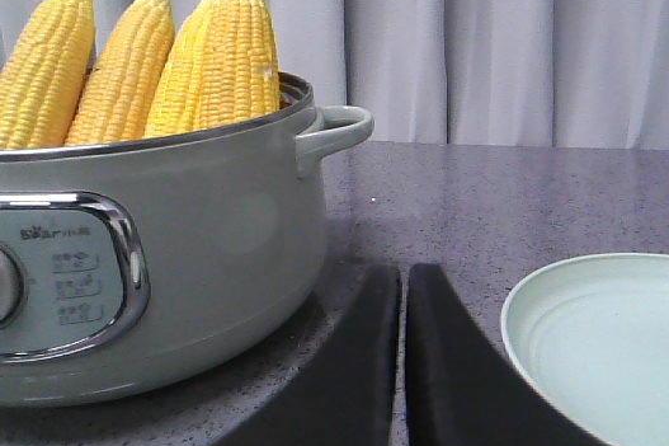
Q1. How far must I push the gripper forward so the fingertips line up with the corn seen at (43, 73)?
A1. Roughly 28.7 centimeters.

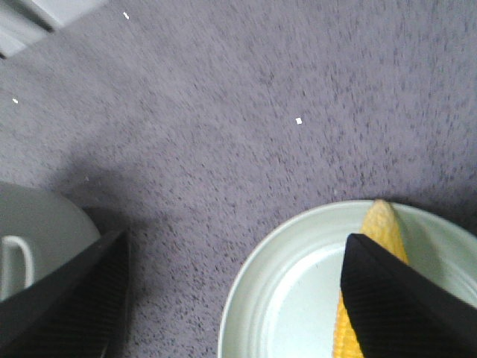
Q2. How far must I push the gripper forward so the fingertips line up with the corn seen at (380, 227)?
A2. Roughly 9.0 centimeters.

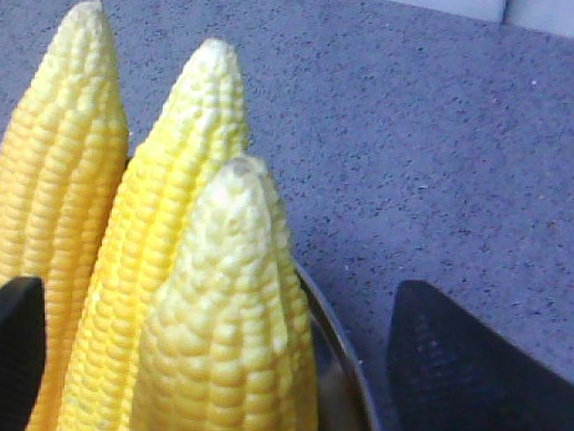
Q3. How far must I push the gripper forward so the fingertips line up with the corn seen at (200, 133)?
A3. Roughly 6.3 centimeters.

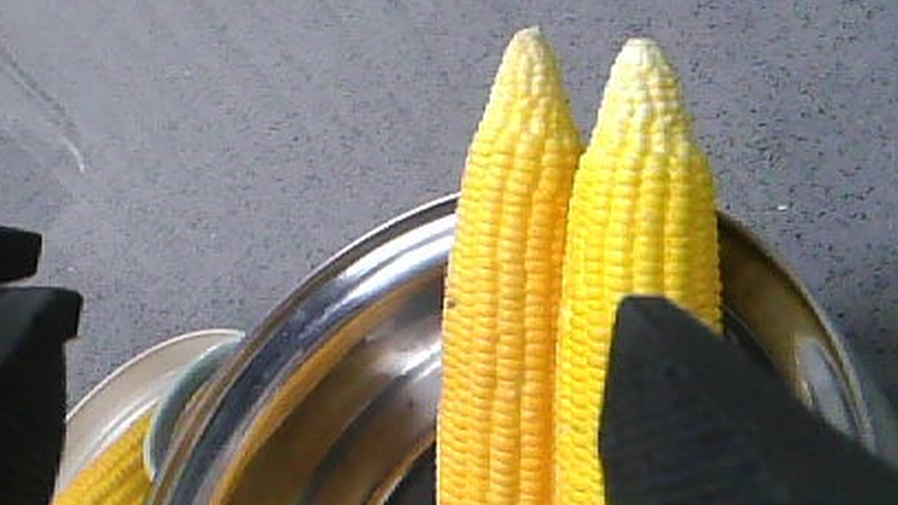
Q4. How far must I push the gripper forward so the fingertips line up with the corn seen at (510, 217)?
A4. Roughly 20.5 centimeters.

